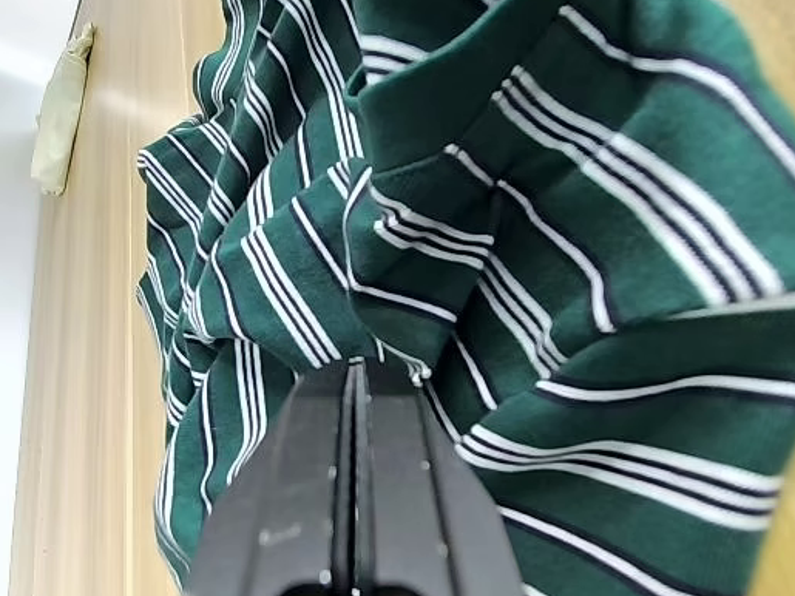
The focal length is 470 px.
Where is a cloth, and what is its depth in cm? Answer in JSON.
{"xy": [67, 85], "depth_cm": 59.9}
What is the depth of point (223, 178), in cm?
19.2
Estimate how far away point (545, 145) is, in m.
0.10
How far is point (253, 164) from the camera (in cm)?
19.0
